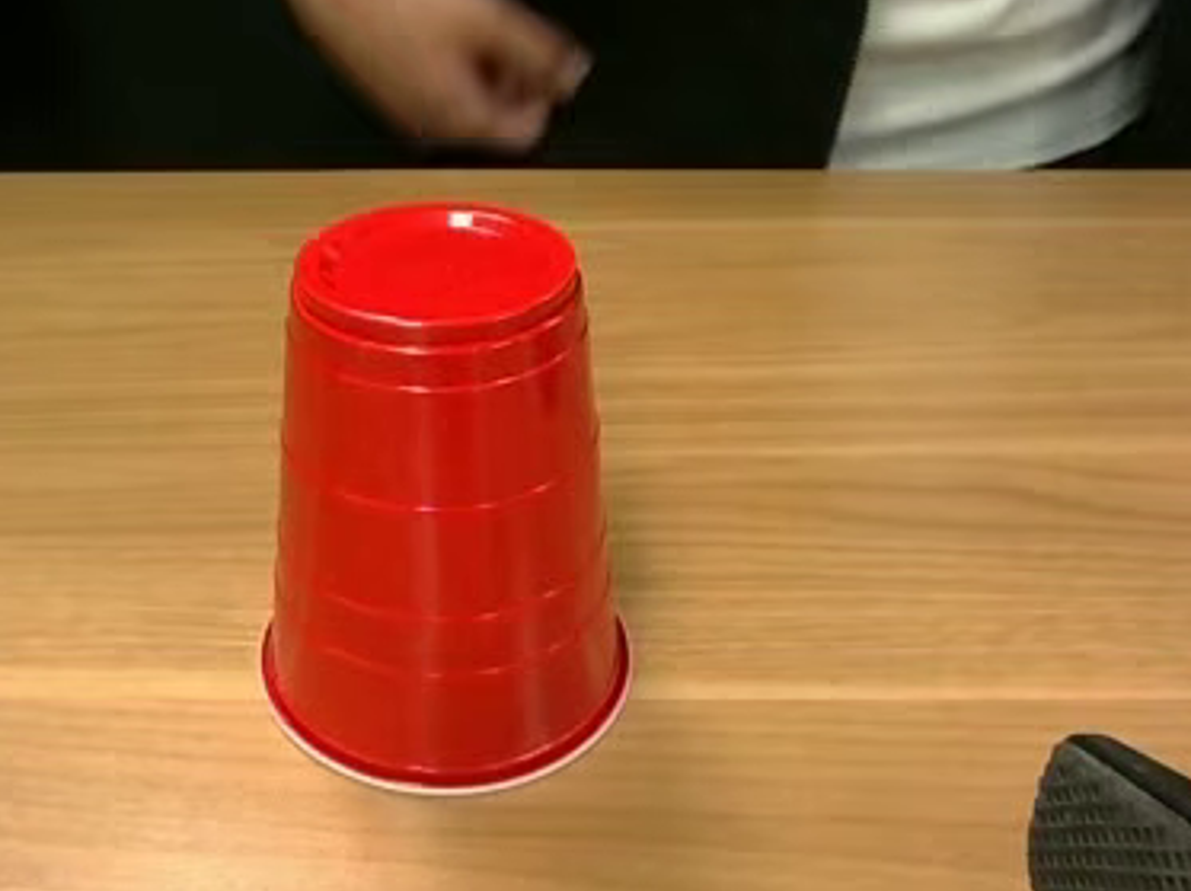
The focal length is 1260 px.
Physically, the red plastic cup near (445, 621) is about 13.4 cm in length.
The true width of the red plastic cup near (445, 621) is 7.0 cm.
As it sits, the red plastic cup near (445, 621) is 11.2 cm tall.
